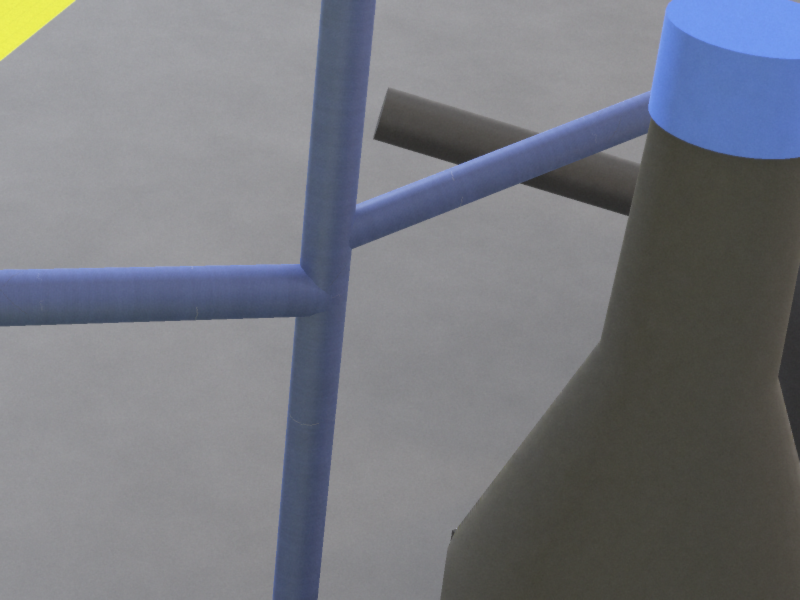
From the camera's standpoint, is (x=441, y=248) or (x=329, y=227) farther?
(x=441, y=248)

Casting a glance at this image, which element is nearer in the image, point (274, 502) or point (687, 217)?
point (687, 217)

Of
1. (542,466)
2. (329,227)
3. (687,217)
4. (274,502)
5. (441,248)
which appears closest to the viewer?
(687,217)

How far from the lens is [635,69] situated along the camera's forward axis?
109.7cm

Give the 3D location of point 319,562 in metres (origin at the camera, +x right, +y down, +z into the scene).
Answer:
(-0.020, 0.065, 0.439)

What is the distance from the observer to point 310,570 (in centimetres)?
43.7

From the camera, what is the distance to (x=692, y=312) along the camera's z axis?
296 millimetres

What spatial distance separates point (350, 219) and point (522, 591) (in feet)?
0.35

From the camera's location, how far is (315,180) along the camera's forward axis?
0.39m

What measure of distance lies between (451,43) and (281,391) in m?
0.43

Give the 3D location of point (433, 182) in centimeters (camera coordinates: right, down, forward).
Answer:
(0.7, -2.6, 39.8)

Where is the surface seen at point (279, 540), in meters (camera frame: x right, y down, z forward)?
(-0.029, 0.059, 0.435)

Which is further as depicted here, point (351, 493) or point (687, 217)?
point (351, 493)

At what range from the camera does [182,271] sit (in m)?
0.39

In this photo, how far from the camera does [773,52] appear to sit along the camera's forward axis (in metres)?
0.28

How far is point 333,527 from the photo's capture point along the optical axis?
0.66m

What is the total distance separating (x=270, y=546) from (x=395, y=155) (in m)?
0.35

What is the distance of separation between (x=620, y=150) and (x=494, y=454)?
1.058ft

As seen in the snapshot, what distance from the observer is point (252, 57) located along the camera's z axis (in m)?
1.05

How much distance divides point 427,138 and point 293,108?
30.3cm

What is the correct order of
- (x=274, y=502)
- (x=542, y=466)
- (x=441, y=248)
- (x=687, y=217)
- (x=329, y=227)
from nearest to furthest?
1. (x=687, y=217)
2. (x=542, y=466)
3. (x=329, y=227)
4. (x=274, y=502)
5. (x=441, y=248)

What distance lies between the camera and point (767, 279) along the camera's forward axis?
29.5 centimetres
